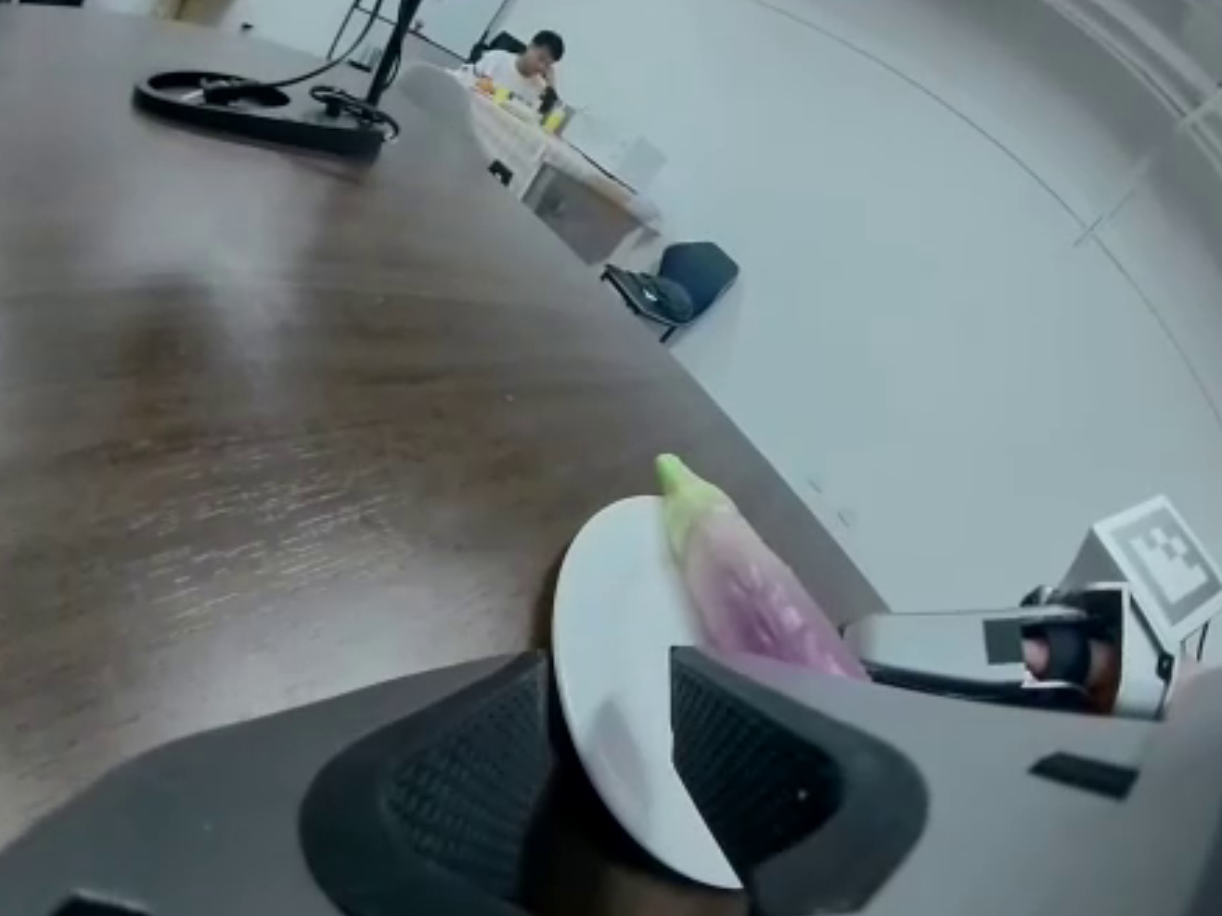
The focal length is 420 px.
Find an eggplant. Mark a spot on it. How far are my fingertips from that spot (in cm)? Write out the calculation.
Where the fingertips would meet: pixel (637, 642), depth: about 11.0 cm
Eggplant: pixel (766, 605), depth: about 13.2 cm
Forward = object depth - fingertip depth = 13.2 - 11.0 = 2.2 cm
Right of the fingertips: about 4.5 cm
Down from the fingertips: about 0.0 cm
Straight-line distance = sqrt(forward^2 + right^2 + down^2) = sqrt(2.2^2 + 4.5^2 + 0.0^2) = 5.0 cm
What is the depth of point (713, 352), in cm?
209.8
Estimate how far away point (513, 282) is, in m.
0.283
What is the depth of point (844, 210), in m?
1.665
